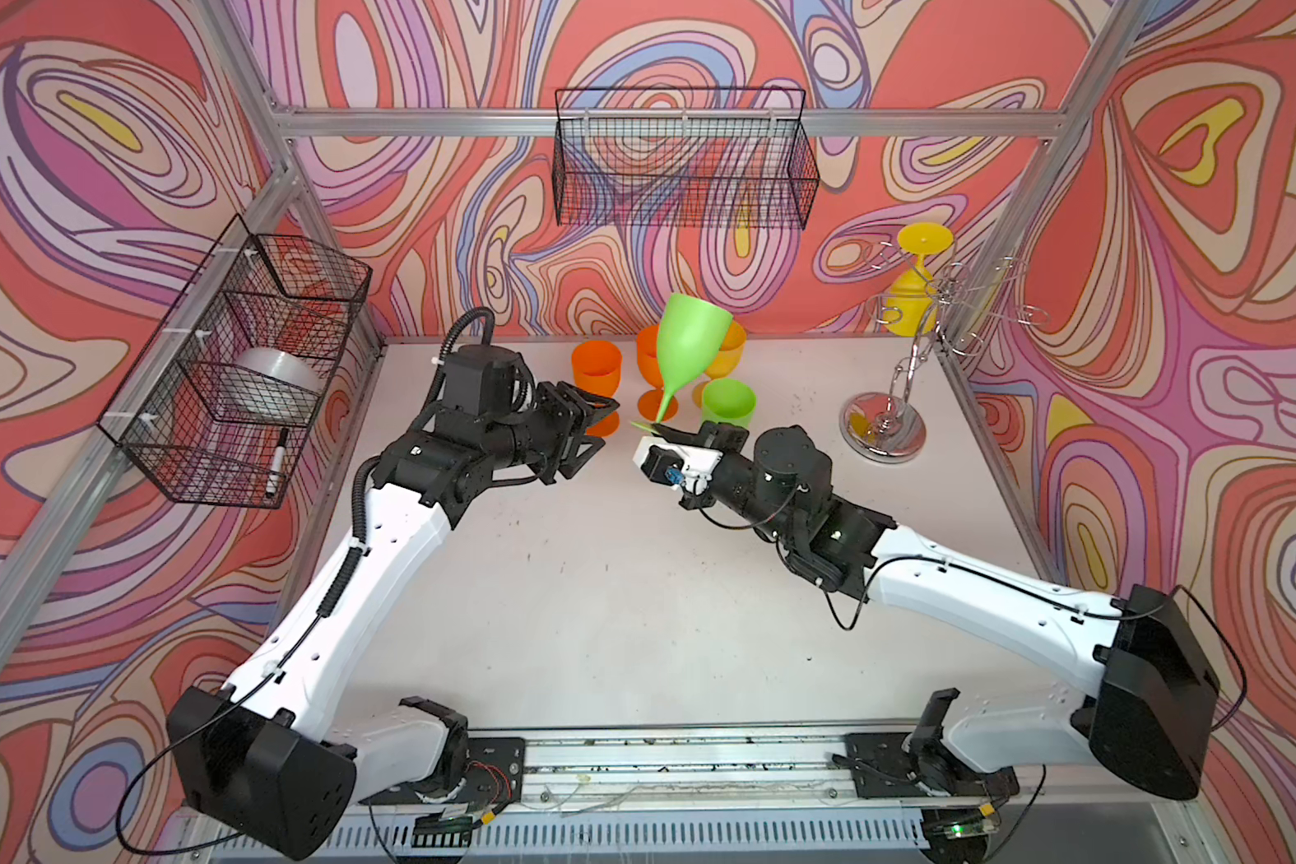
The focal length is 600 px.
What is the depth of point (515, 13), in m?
0.839
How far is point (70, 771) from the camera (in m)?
0.582
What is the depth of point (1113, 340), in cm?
85.1
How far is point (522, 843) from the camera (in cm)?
69.8
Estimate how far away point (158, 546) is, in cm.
70.8
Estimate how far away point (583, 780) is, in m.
0.740
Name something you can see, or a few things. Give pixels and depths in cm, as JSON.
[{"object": "silver tape roll", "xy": [263, 383], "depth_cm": 71.0}]
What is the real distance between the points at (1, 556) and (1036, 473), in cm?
133.3
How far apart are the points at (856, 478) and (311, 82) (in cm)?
106.2
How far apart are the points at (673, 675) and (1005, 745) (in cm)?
39.6
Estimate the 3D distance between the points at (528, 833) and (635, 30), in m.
1.050
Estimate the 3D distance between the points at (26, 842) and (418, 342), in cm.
89.4
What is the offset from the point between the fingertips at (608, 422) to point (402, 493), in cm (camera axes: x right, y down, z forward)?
-15.8, 4.8, -23.9
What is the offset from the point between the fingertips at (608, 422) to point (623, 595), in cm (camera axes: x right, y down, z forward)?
1.5, 26.3, 15.9
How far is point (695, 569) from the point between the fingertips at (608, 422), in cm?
32.4
